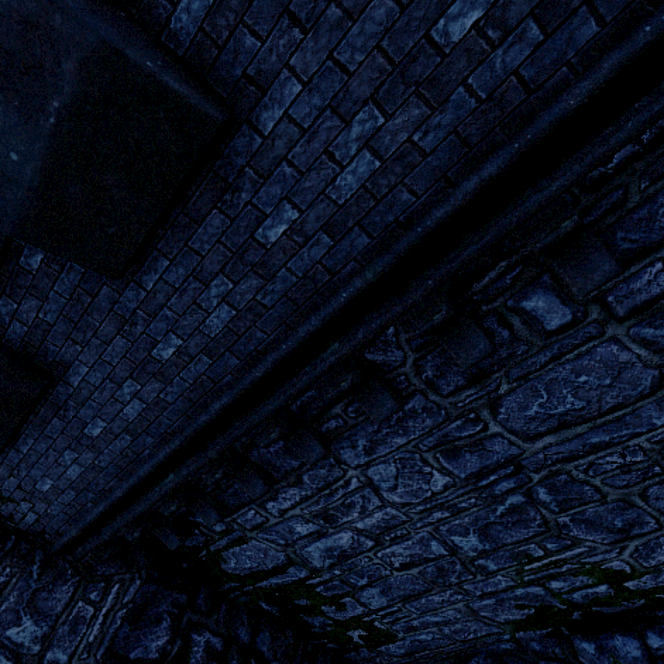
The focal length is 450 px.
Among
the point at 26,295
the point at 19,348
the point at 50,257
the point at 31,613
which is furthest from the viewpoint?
the point at 31,613

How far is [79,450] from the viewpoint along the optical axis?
4.66 metres

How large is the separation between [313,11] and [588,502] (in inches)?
202

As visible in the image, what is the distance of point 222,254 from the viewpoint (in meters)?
3.13

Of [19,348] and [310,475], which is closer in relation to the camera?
[19,348]

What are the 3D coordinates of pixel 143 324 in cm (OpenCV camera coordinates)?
(-154, -5, 357)

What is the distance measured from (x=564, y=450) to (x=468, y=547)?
1987 mm

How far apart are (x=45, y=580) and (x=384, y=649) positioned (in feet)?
18.1

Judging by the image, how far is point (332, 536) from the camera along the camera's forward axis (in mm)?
5901

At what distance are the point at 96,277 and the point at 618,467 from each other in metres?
5.06

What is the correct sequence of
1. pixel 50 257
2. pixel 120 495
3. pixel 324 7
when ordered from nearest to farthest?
1. pixel 324 7
2. pixel 50 257
3. pixel 120 495

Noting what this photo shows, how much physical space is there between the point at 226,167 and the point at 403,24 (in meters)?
1.23

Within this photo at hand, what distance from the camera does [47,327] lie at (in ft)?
12.2

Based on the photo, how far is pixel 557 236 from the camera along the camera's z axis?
116 inches

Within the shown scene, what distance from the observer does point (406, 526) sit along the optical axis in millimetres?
5567

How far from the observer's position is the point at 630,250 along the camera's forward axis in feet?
10.9

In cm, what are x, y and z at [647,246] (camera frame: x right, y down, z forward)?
(219, -59, 330)

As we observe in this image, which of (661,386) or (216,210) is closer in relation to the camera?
(216,210)

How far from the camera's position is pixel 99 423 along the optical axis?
14.3ft

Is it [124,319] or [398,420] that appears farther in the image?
[398,420]

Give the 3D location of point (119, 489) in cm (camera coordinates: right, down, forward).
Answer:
(-241, 179, 491)

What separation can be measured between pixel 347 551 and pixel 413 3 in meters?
5.97

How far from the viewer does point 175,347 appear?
145 inches
